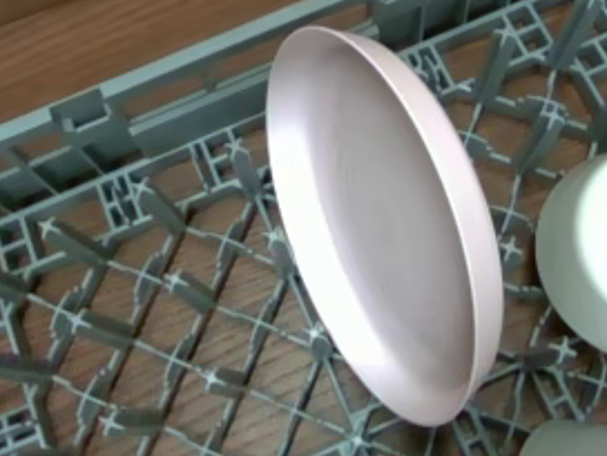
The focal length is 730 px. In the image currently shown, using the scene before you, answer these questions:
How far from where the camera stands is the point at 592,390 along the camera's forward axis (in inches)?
15.88

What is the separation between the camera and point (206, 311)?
442 mm

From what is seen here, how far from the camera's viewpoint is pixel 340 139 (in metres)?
0.382

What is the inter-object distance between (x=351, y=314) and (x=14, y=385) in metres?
0.212

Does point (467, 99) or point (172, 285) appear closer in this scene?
point (172, 285)

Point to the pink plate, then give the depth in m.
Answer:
(391, 229), 0.373 m

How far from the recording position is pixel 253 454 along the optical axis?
41.8 cm

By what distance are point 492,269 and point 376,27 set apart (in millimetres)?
217

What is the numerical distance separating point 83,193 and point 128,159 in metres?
0.035

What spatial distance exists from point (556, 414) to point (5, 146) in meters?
0.334

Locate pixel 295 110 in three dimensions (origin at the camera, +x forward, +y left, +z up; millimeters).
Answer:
(382, 4, 62)

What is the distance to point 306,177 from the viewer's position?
40.1cm

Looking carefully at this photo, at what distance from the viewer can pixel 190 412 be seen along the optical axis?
429 mm

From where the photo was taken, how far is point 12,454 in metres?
0.423

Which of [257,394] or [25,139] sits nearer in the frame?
[25,139]

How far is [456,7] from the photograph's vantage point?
0.447 m

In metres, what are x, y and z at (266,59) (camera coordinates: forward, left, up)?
(0.416, 0.021, 0.098)
